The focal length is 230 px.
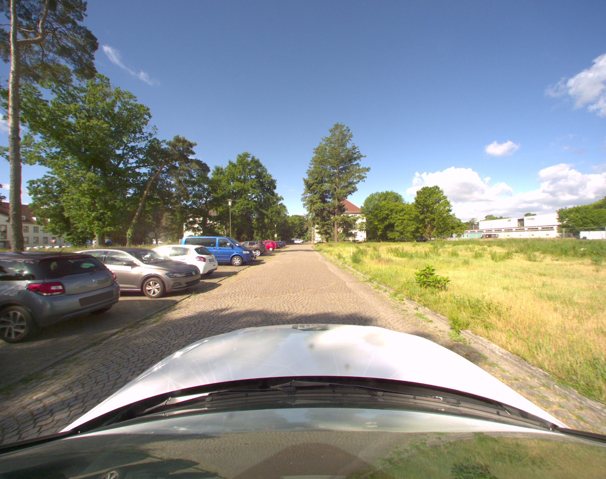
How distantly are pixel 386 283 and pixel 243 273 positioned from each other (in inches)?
291

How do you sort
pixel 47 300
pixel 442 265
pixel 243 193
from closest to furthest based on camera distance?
1. pixel 47 300
2. pixel 442 265
3. pixel 243 193

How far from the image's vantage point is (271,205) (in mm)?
68319

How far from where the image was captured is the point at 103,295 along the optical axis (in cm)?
472

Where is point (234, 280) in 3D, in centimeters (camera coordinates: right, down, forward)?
(-291, 168, 909)

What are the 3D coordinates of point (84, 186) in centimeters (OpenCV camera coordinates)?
(-2995, -689, 3054)

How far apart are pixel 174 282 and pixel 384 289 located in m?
6.33

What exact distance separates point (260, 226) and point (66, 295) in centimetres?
5967

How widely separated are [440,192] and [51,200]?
79.7m

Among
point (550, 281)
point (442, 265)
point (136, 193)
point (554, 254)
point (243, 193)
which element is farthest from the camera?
point (243, 193)

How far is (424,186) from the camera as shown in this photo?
45046mm

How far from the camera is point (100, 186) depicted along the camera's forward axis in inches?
1435

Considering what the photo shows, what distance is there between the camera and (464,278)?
7574 mm

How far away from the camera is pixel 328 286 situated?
24.5ft

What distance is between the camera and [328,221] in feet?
183

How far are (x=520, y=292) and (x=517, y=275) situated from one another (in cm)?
329

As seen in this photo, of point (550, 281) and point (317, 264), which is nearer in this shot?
point (550, 281)

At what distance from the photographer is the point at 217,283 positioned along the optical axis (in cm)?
906

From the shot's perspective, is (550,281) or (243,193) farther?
(243,193)

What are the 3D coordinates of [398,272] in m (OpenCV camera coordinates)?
(3.21, 1.21, 8.01)

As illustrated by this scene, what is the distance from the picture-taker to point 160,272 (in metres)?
6.68

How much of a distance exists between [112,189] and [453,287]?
47.4 meters

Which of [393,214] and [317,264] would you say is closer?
[317,264]
